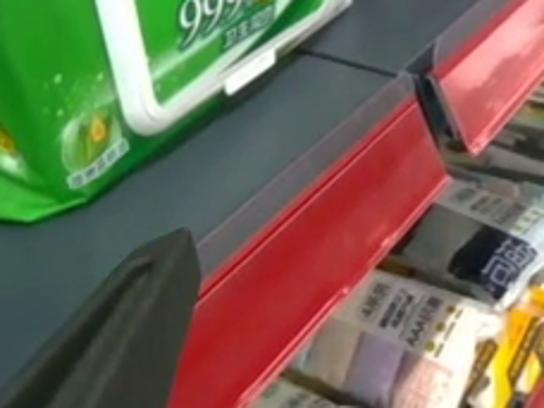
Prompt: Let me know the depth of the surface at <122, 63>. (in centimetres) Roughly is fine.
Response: About 26 centimetres.

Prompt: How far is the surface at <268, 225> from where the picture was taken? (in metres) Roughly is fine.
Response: About 0.25 metres.

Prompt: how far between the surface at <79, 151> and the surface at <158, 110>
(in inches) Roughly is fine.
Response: About 1 inch.

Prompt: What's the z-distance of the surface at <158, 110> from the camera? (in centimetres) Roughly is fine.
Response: About 27 centimetres.

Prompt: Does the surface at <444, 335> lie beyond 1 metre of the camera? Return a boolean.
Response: False

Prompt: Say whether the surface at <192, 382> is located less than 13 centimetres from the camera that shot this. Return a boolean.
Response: False

